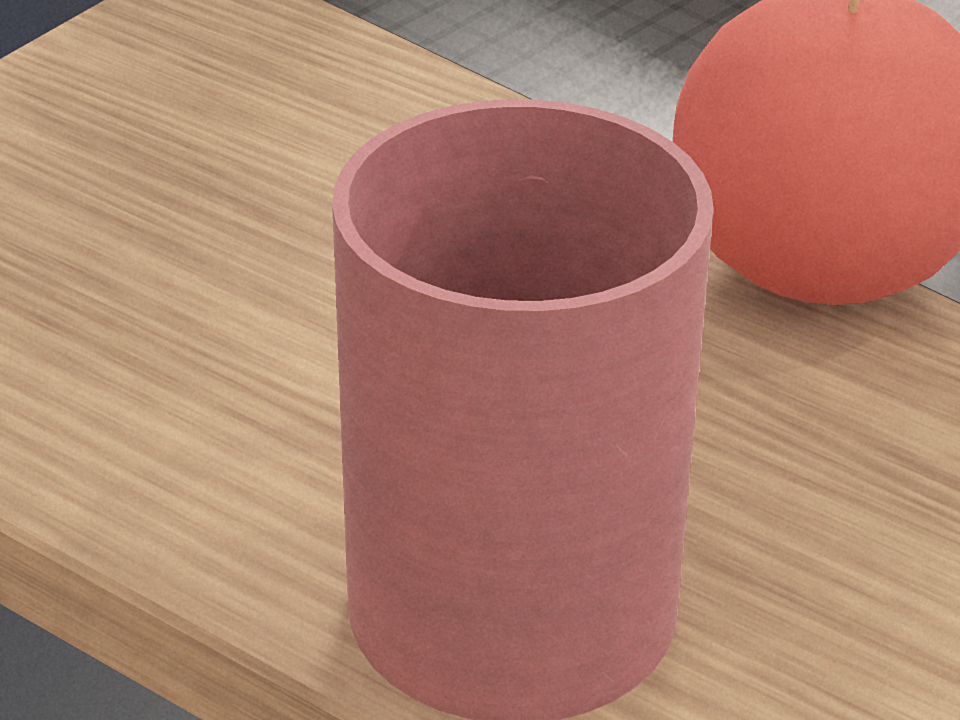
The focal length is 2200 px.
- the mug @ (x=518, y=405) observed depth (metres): 0.41
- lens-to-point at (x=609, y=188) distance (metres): 0.46
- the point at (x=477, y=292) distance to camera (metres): 0.48
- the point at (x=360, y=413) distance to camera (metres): 0.43
